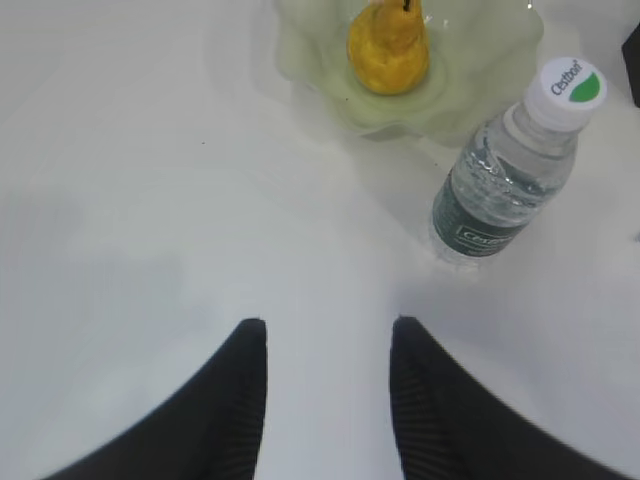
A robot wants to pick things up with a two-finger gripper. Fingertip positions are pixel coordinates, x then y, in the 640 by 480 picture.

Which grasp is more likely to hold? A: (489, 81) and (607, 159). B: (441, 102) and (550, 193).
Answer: A

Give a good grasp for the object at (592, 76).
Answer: [[466, 116], [617, 147]]

